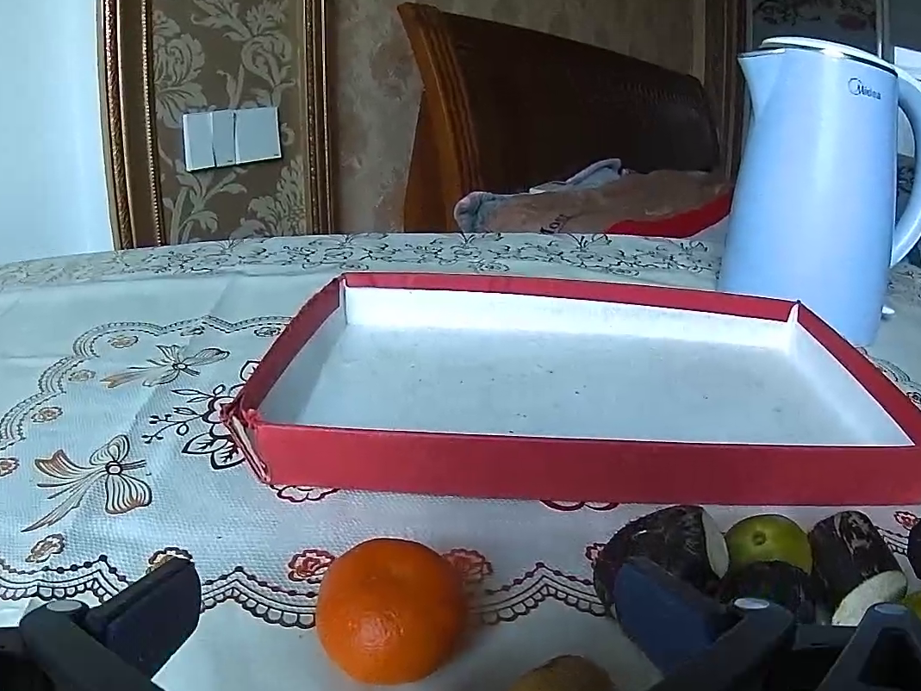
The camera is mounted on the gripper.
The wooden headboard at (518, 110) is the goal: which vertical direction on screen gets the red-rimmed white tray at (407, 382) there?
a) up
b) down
a) up
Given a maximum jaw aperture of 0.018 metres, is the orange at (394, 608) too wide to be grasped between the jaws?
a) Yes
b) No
a) Yes
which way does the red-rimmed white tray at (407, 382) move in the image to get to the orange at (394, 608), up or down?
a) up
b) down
b) down
